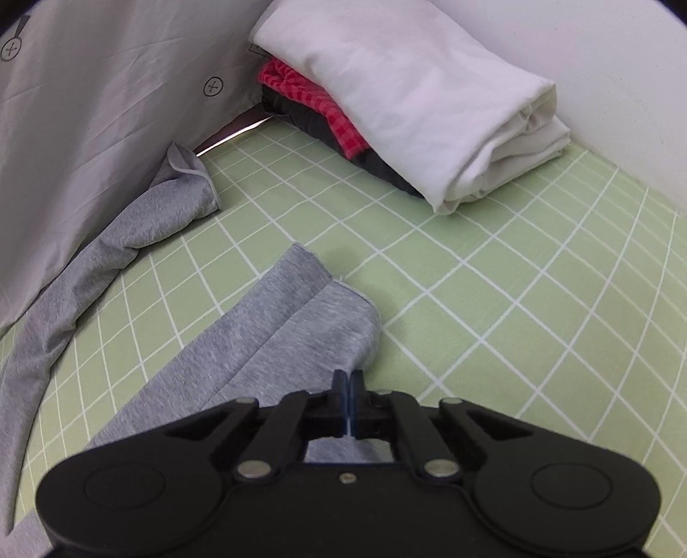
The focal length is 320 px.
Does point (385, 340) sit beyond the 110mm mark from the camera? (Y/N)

Y

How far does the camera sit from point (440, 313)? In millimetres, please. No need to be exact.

190

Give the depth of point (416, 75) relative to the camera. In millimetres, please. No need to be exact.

195

